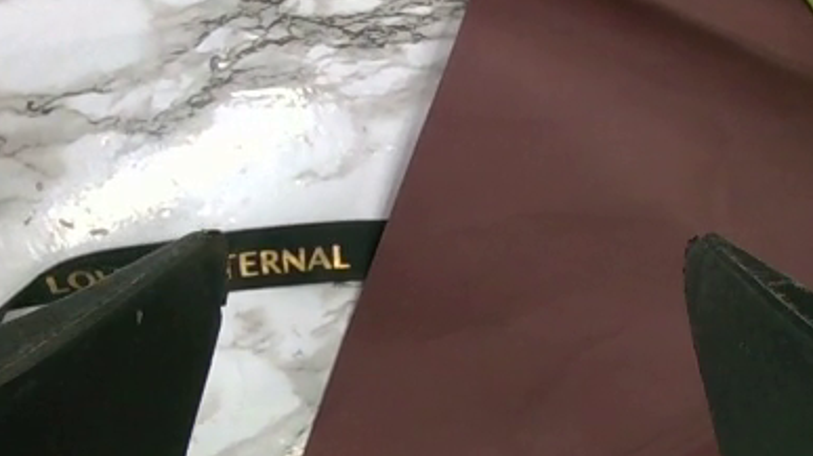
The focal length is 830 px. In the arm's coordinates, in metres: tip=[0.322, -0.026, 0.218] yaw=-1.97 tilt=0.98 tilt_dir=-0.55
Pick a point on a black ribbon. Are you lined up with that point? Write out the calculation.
Black ribbon: at (309, 253)
Going straight down, the gripper lands at: (369, 235)
Offset right in the picture ≈ -0.024 m
Offset up in the picture ≈ -0.007 m
Picture right, in the arm's axes = (cos(yaw), sin(yaw)) = (cos(-1.97), sin(-1.97)) = (-0.389, -0.921)
Picture up, in the arm's axes = (-sin(yaw), cos(yaw)) = (0.921, -0.389)
Move = offset right · picture right + offset up · picture up = -0.024 · (-0.389, -0.921) + (-0.007) · (0.921, -0.389) = (0.003, 0.025) m
New position = tip + move = (0.322, -0.026) + (0.003, 0.025) = (0.325, -0.001) m
Distance to move = √(0.003² + 0.025²) = 0.025 m
Lined up (within 0.02 m)? 0.025 ≥ 0.02, so no
